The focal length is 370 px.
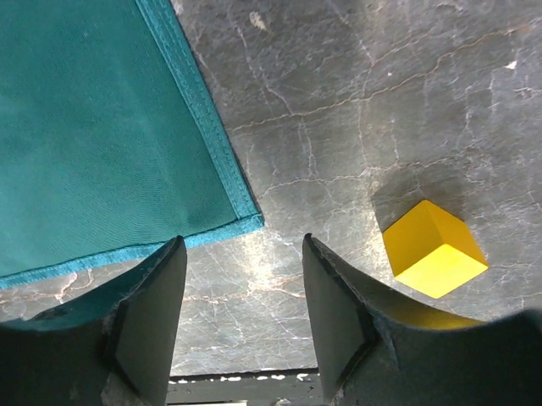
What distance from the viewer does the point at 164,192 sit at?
0.500 ft

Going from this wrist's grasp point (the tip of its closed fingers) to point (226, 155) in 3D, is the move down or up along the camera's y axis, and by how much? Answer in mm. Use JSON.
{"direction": "up", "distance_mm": 36}

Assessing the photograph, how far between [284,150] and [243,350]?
158mm

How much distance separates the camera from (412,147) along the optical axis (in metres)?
0.138

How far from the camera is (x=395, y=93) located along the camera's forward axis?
0.408ft

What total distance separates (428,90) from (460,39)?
1.7 cm

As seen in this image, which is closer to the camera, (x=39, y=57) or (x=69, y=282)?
(x=39, y=57)

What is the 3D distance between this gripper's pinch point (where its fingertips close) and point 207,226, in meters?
0.025

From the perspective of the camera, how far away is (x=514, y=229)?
16.5 centimetres

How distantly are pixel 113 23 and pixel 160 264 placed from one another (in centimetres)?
7.5

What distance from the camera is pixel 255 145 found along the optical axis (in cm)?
13.8

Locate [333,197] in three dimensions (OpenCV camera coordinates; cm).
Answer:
(2.6, -0.2, 15.4)

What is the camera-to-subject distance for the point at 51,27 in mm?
109

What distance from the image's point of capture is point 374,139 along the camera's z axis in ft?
0.445

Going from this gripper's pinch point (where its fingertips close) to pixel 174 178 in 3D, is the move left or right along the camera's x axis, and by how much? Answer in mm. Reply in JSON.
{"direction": "left", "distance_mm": 28}

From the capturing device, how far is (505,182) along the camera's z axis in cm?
14.8

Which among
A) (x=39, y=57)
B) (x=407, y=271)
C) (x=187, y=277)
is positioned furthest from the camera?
(x=187, y=277)

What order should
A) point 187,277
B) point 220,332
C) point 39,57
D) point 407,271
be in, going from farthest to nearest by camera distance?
point 220,332
point 187,277
point 407,271
point 39,57

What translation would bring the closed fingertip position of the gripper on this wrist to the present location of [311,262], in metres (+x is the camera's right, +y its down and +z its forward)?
(0.025, 0.004, -0.015)

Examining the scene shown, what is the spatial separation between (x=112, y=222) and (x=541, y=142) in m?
0.175

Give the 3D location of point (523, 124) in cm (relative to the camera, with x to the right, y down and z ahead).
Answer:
(8.7, -2.7, 13.2)

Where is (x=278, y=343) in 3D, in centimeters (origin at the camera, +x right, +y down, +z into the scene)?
(0.4, 9.0, 23.4)

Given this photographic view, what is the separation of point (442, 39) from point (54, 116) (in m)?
0.133

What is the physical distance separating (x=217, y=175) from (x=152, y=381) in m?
0.078

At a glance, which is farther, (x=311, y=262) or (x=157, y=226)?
(x=157, y=226)

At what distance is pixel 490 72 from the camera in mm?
120

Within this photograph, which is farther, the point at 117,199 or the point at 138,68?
the point at 117,199
